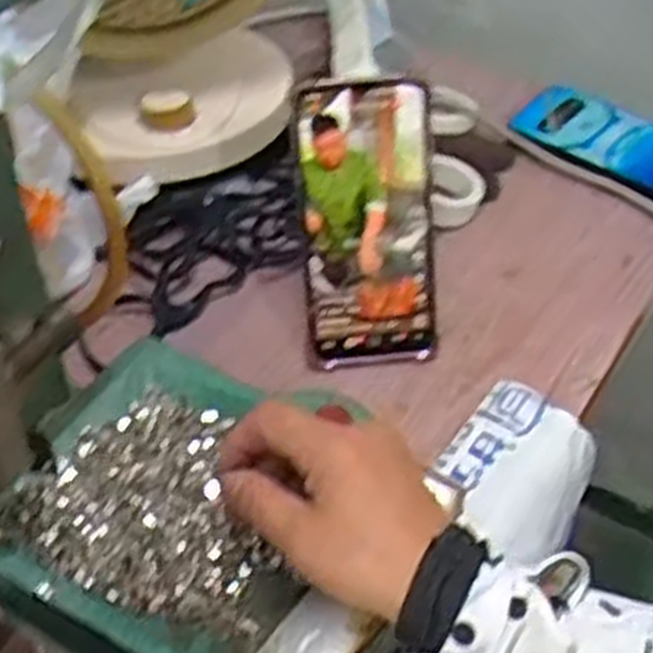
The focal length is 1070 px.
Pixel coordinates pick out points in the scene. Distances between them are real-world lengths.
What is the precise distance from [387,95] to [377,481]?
25.1 cm

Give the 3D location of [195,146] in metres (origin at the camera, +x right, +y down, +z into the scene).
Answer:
(-0.089, -0.121, 0.723)

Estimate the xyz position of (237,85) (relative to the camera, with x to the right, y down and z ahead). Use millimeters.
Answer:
(-65, -175, 778)

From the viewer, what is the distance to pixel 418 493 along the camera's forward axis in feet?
1.466

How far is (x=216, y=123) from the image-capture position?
0.741 m

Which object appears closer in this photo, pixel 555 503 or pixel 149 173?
pixel 555 503

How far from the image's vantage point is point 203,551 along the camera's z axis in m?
0.484

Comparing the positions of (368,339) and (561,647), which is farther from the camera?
(368,339)

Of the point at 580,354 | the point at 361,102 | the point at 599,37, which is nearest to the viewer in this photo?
the point at 361,102

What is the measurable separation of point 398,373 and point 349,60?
266 mm

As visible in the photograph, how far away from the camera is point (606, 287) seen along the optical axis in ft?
2.347

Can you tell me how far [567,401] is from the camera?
64.6 centimetres

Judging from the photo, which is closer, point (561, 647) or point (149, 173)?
point (561, 647)

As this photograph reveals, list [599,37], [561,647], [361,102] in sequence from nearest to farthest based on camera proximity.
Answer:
[561,647] < [361,102] < [599,37]

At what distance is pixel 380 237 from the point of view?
62.6 centimetres

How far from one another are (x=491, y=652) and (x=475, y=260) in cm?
34.9

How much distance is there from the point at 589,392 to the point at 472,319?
85mm

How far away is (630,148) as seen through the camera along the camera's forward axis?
782mm

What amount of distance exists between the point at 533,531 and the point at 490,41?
68.1 cm

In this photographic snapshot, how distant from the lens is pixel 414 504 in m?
0.443

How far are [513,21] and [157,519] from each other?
0.780m

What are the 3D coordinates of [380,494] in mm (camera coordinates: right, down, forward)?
(22, 68, 432)

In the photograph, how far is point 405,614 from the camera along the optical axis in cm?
42.5
